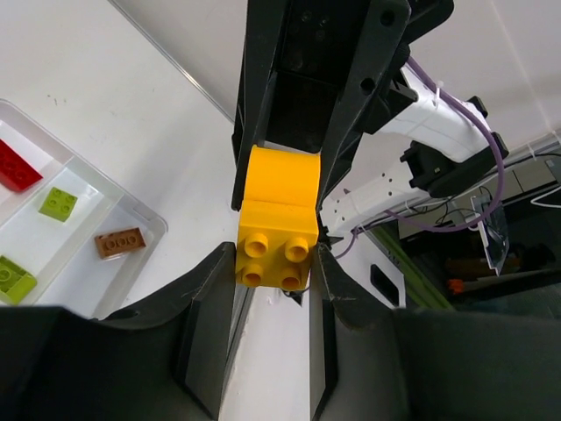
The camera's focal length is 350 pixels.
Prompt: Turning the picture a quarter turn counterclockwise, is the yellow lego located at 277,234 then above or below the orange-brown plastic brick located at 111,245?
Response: Above

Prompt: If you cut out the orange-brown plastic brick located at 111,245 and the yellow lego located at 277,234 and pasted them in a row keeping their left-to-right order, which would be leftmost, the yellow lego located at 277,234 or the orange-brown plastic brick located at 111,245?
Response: The orange-brown plastic brick

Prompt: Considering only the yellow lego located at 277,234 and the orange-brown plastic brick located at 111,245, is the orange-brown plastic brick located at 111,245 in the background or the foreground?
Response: The background

